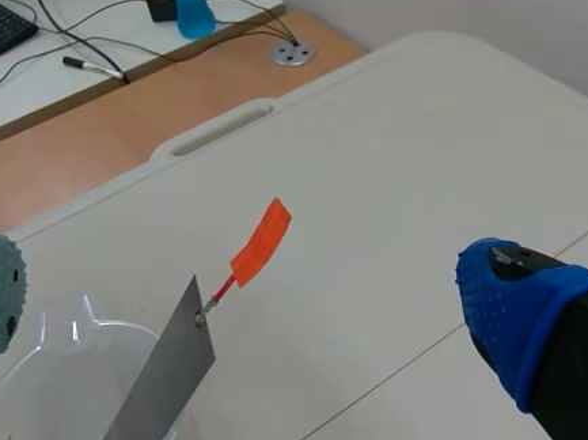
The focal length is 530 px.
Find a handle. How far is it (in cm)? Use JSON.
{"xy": [223, 125], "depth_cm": 49.1}
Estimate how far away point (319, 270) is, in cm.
38.1
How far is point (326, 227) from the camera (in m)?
0.41
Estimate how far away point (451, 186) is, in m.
0.42
